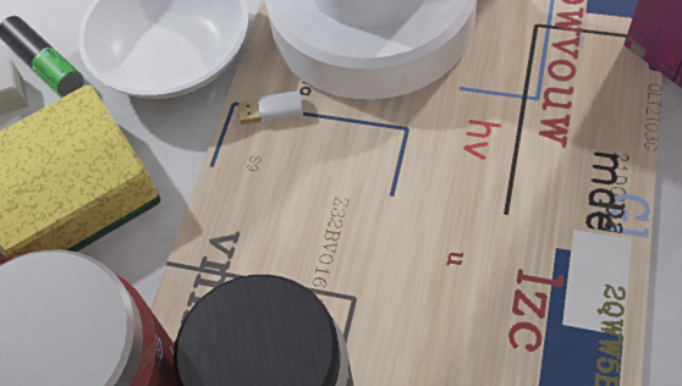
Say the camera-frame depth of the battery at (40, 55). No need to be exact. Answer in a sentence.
The battery at (40, 55) sits 492 mm from the camera.
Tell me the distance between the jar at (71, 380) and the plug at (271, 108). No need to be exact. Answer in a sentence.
The 3D distance between the jar at (71, 380) and the plug at (271, 108) comes to 228 mm.
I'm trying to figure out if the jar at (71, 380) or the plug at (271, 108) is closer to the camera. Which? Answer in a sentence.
Of the jar at (71, 380) and the plug at (271, 108), the one in front from the camera's view is the jar.
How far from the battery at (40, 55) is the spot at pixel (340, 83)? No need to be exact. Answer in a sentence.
The estimated distance from the battery at (40, 55) to the spot at pixel (340, 83) is 179 mm.
